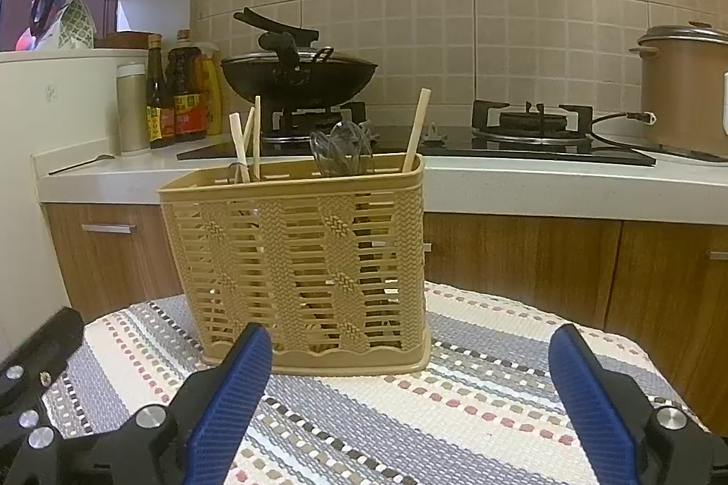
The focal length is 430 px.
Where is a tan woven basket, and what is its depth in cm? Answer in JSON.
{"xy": [302, 253], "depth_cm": 26.5}
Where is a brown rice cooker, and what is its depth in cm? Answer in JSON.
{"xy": [700, 73], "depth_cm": 59.8}
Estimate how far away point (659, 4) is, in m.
0.848
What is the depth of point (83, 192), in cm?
57.1
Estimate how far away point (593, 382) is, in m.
0.084
